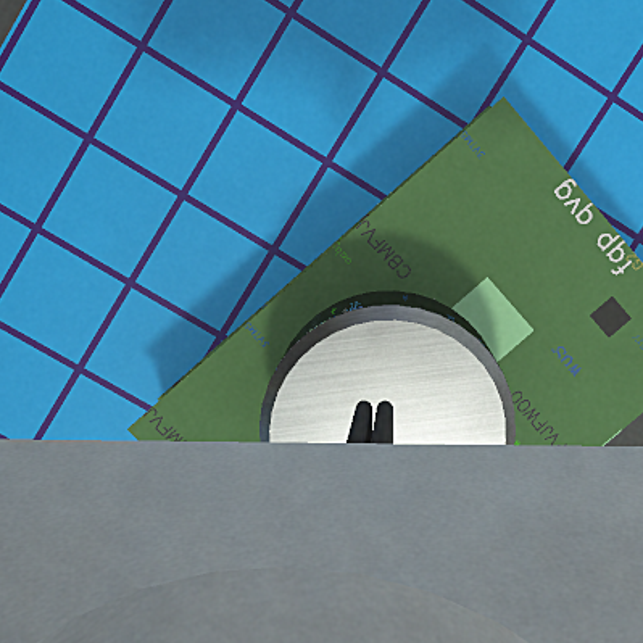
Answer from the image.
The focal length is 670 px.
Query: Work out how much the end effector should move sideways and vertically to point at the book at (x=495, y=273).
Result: 1.5 inches right and 1.0 inches up to line up with the book at (x=495, y=273).
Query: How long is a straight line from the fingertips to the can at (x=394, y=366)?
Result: It's 2.4 inches.
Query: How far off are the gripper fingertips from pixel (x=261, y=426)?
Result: It's 3.0 inches.
